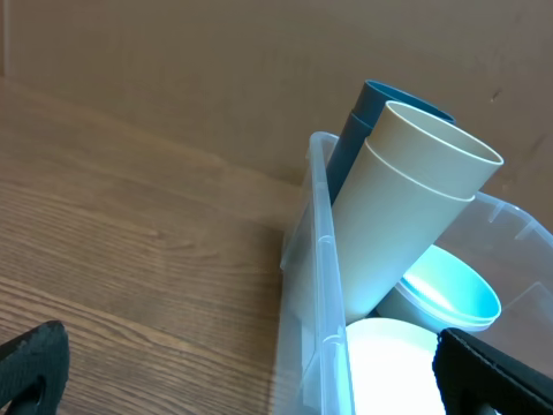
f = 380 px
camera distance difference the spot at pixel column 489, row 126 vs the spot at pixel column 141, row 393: 13.1 inches
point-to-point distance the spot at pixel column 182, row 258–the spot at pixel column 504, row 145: 20.1 inches
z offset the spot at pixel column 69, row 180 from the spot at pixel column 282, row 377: 5.2 inches
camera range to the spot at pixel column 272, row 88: 22.2 inches
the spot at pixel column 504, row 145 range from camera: 23.1 inches
